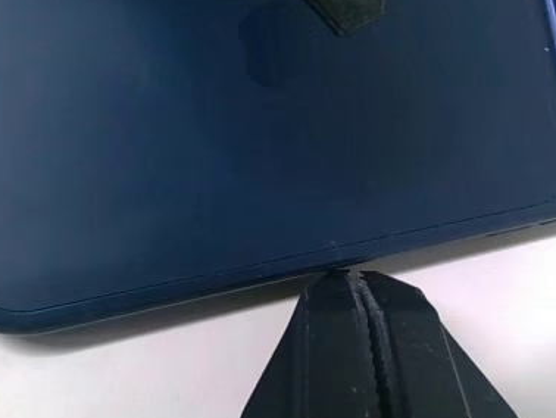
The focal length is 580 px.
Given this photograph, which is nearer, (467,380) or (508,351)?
(467,380)

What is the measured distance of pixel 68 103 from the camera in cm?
8.9

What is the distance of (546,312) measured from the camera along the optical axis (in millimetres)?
115

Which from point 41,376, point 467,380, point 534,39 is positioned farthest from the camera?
point 534,39

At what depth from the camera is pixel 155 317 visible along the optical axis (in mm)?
92

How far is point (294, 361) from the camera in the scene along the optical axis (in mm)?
67

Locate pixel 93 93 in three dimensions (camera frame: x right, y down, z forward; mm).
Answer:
(-28, -17, 90)

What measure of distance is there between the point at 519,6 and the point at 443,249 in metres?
0.052

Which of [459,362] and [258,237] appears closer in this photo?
[459,362]

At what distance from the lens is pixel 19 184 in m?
0.085

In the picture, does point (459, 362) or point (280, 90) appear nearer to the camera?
point (459, 362)

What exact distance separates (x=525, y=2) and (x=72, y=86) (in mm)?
89

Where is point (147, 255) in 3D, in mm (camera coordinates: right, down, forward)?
(-19, 7, 88)

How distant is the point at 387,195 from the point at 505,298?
35mm

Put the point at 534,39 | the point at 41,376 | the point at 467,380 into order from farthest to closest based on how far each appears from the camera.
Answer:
the point at 534,39 → the point at 41,376 → the point at 467,380

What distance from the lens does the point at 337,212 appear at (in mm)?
97

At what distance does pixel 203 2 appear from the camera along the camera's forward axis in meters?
0.097

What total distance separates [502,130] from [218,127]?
0.183ft

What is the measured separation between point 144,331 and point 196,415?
16 mm

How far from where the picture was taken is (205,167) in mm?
92

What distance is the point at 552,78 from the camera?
0.117 metres

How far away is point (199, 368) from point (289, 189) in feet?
0.108

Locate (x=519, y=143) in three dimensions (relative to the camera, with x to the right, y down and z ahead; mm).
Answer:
(48, -13, 113)
